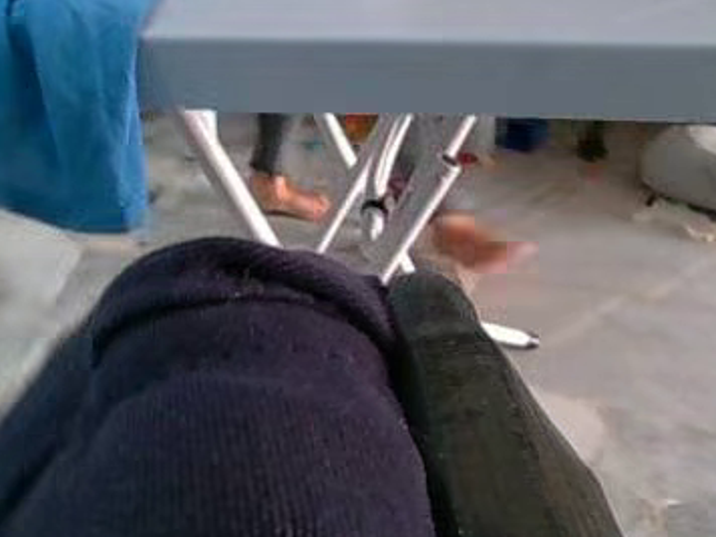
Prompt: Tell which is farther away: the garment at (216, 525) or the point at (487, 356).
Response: The point at (487, 356), by depth.

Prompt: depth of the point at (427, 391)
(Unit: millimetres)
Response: Close to 72mm.

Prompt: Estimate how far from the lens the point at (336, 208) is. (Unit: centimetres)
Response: 110.7cm from the camera.

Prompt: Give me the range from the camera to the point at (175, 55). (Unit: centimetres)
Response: Maybe 41.1cm.

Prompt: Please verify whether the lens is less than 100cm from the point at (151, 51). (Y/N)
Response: Y

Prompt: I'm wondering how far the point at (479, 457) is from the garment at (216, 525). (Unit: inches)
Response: Roughly 0.9in.

